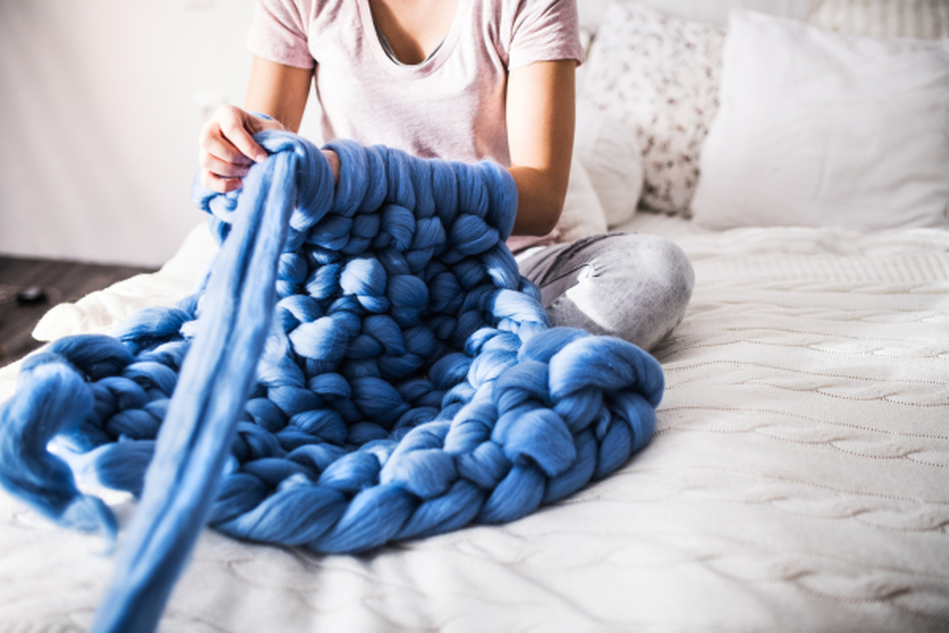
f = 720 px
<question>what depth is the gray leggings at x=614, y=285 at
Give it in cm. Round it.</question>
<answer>108</answer>
